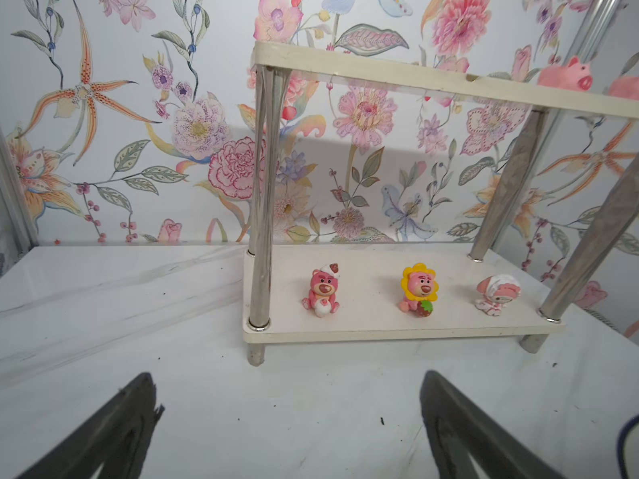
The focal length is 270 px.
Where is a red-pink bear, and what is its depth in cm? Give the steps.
Location: (320, 292)
Edge pixels: (319, 269), (320, 316)
Span in the image = sqrt((320 - 319)**2 + (316 - 269)**2) = 47 px
Real span ~ 5.9 cm
Distance from the camera = focal length * real span / span in the image = 270 * 5.9 / 47 = 33.9 cm
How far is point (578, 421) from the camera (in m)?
0.35
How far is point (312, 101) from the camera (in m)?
0.59
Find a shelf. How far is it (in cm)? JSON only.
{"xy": [366, 325], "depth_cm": 36.7}
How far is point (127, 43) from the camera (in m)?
0.47
